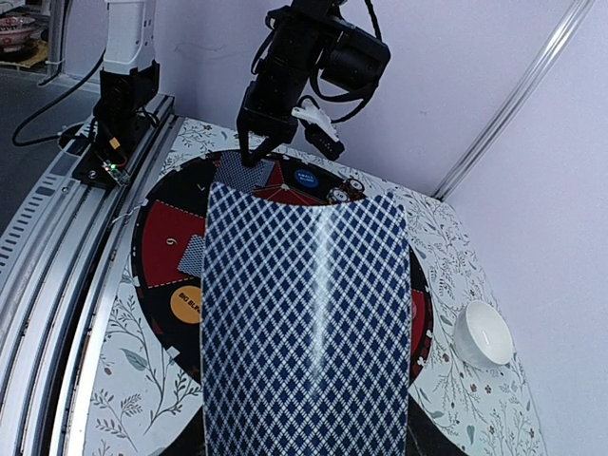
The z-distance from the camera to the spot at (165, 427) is 10 inches.
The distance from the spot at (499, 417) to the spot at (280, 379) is 22 inches.
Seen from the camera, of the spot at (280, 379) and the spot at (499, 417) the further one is the spot at (499, 417).
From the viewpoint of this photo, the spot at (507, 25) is 21 inches away.
